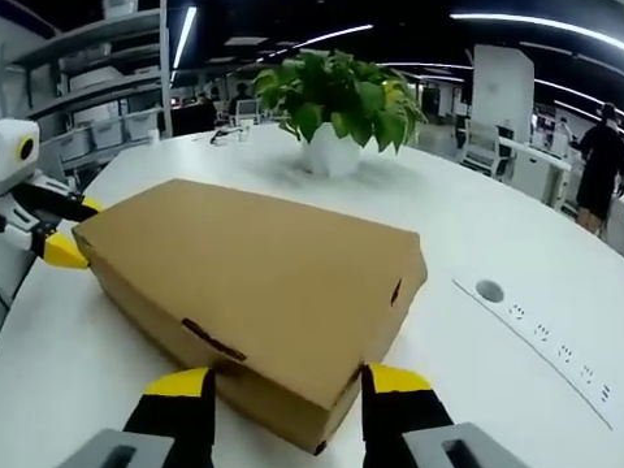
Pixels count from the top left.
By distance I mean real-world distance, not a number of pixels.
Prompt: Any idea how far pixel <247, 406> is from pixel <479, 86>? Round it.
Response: 590 centimetres.

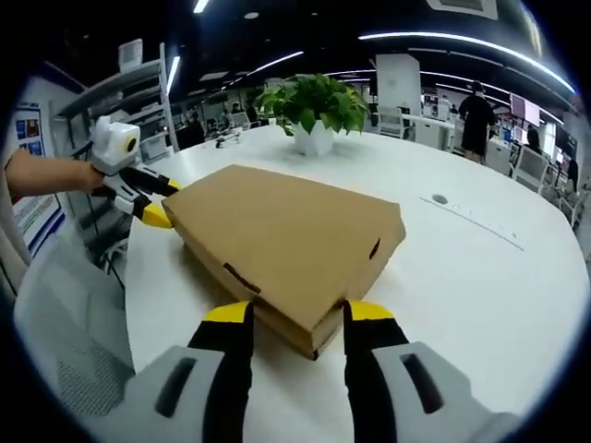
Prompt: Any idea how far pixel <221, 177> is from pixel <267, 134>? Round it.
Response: 108 centimetres.

